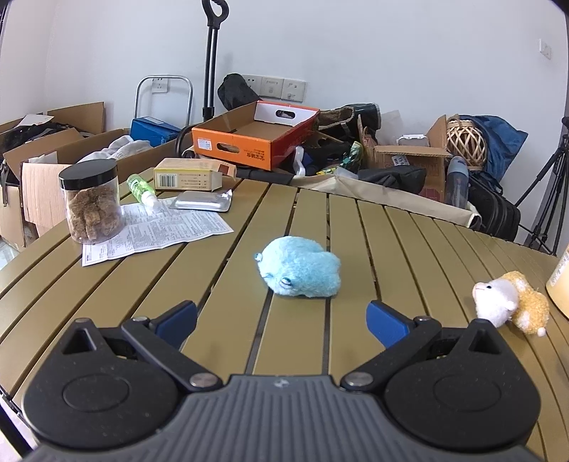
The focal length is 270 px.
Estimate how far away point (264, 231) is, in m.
0.377
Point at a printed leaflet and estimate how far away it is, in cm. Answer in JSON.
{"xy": [160, 229], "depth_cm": 34.0}
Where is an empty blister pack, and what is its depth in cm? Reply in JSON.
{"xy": [201, 202], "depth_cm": 41.1}
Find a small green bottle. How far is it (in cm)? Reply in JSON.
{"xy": [141, 188], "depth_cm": 39.4}
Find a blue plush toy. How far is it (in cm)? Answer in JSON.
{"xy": [301, 267], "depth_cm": 25.5}
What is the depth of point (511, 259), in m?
0.417
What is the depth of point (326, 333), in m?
0.232
